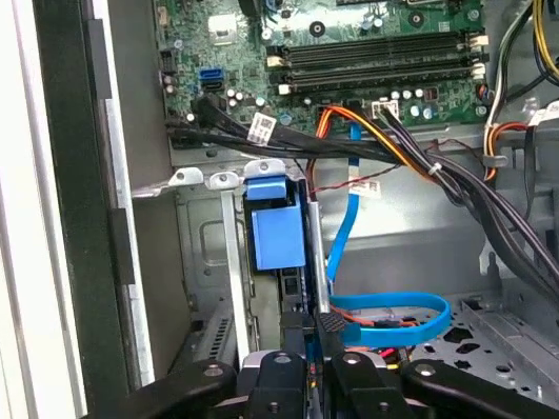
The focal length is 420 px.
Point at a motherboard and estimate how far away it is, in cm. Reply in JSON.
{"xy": [293, 14], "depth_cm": 31.5}
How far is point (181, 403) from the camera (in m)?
0.096
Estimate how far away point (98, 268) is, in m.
0.166
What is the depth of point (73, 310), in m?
0.167
